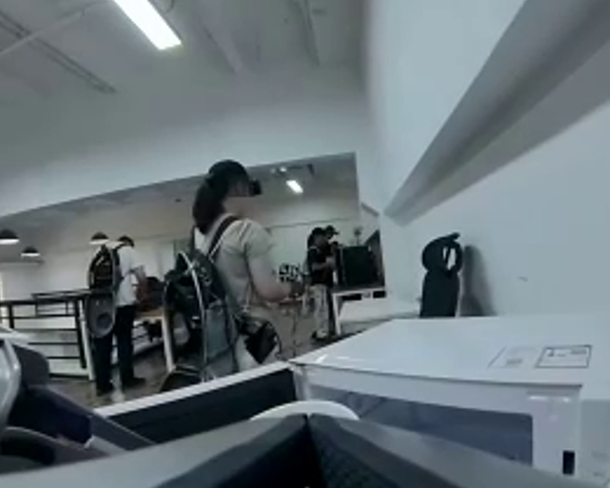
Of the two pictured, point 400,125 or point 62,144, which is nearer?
point 400,125

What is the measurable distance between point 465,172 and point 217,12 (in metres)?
2.55

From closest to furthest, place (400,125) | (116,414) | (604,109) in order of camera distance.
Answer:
(116,414)
(604,109)
(400,125)

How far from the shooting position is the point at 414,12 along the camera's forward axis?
116.5 cm

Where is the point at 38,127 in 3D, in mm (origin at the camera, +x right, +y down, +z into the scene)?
(-3400, -1475, 3803)

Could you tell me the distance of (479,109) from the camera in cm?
93.1

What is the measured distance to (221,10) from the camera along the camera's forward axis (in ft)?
8.70

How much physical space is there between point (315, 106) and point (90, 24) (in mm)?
2299

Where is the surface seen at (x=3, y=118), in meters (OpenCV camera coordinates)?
(-4.078, -1.687, 3.814)

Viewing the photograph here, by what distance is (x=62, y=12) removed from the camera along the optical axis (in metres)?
2.28

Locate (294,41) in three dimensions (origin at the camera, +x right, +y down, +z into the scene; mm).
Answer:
(-110, -2046, 3285)

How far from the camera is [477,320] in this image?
1.770 ft

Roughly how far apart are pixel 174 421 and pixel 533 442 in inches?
14.71

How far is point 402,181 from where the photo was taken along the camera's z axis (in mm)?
2048

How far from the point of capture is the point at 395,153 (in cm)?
216.0

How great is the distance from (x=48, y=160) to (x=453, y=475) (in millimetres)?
5050

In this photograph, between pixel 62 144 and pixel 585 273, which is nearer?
pixel 585 273

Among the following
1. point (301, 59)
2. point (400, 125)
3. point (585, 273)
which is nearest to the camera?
point (585, 273)

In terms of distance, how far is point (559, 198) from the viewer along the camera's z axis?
28.87 inches

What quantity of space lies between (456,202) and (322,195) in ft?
10.68

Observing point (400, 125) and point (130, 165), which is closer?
point (400, 125)

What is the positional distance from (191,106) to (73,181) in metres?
1.69

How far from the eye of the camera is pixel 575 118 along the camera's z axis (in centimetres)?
61.9
